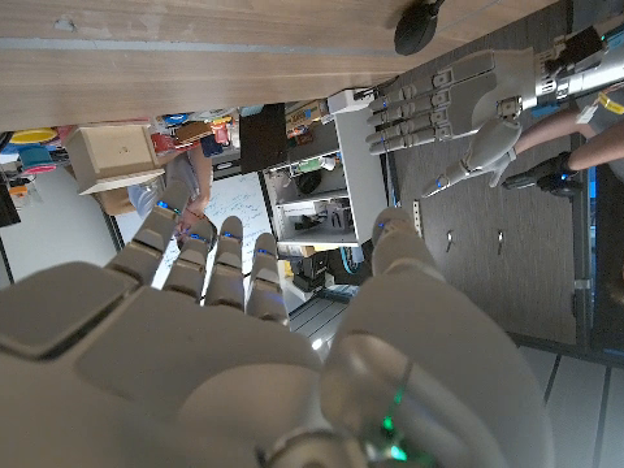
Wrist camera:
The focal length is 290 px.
viewer distance to the surface at <399, 122> ... 0.45 m.
viewer distance to the surface at <403, 191> ... 2.55 m.
viewer distance to the surface at <317, 107> ... 2.03 m.
